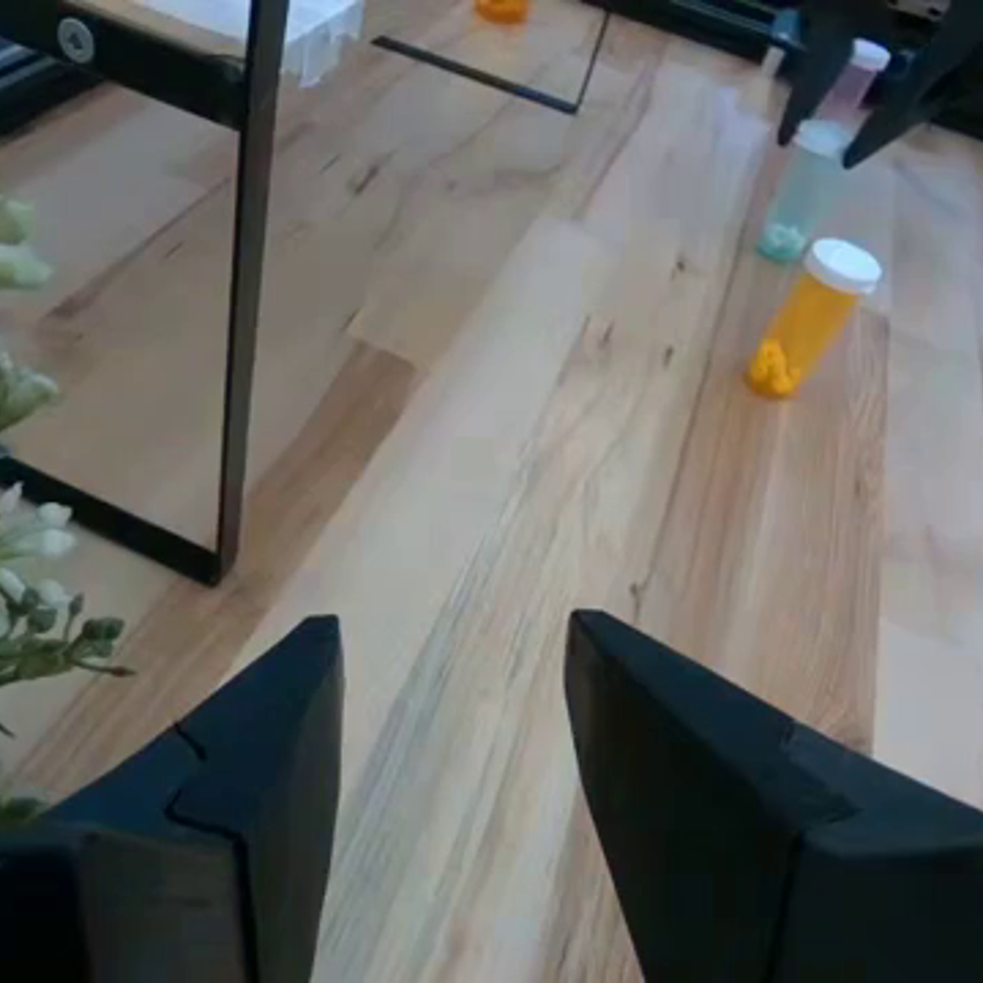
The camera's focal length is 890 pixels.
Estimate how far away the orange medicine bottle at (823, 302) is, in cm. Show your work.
Actual size ≈ 6.5 cm
Edges: (774, 397), (853, 247)
Apparent size = √((853 − 774)² + (397 − 247)²) = 170 px
Distance from the camera = focal length × actual size / apparent size = 890 × 6.5 / 170 = 34.0 cm
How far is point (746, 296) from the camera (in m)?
0.419
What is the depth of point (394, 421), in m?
0.317
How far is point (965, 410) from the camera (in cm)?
38.7
